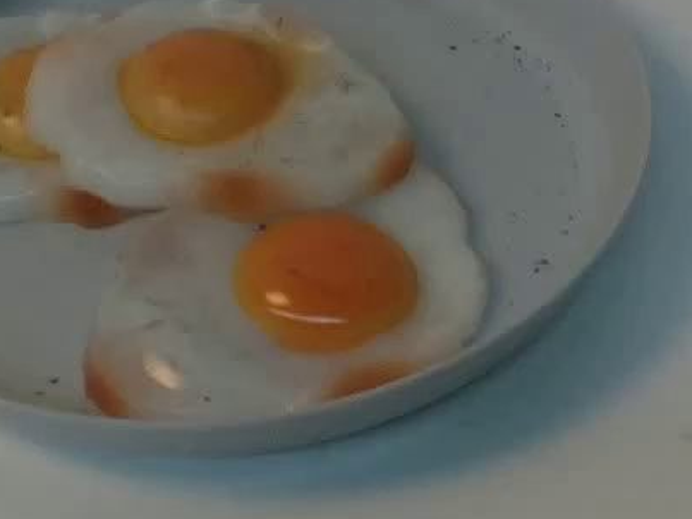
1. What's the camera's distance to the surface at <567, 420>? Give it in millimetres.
296mm
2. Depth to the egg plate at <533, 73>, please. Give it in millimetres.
368mm
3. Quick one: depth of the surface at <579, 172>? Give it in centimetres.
34.1cm
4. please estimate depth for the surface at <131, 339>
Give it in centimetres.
30.8cm
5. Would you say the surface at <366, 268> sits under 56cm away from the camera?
yep
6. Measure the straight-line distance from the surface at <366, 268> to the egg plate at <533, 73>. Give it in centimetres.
8.4cm
